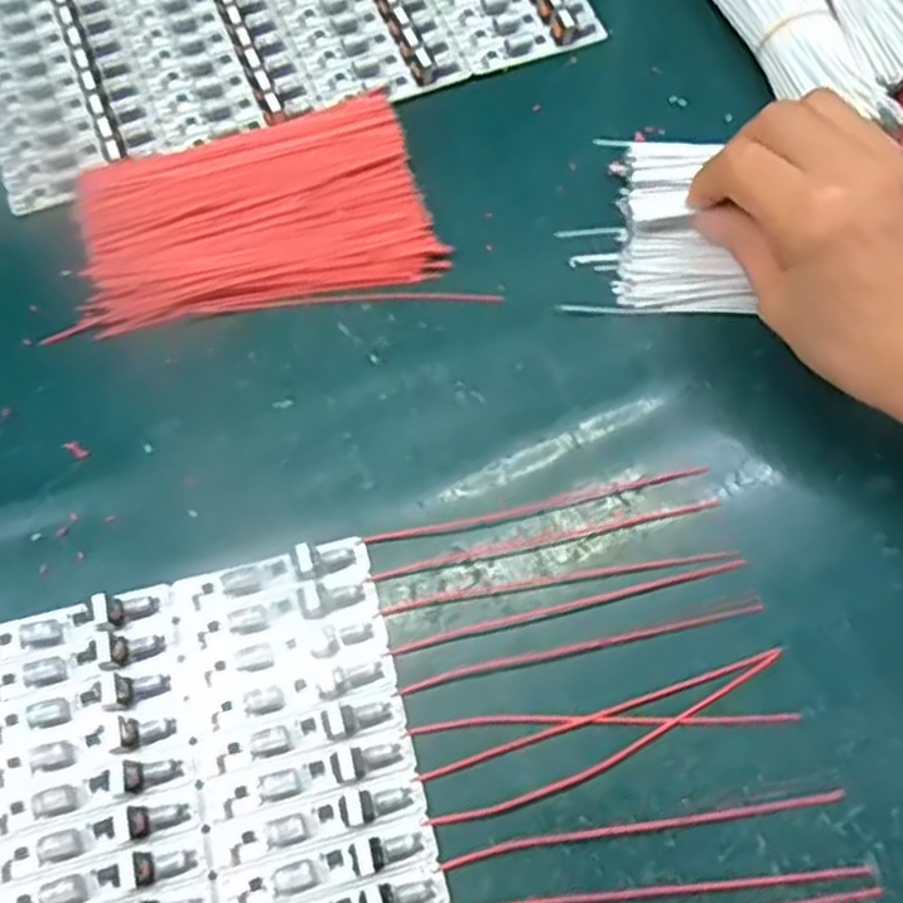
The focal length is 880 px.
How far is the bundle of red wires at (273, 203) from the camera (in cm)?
38.8
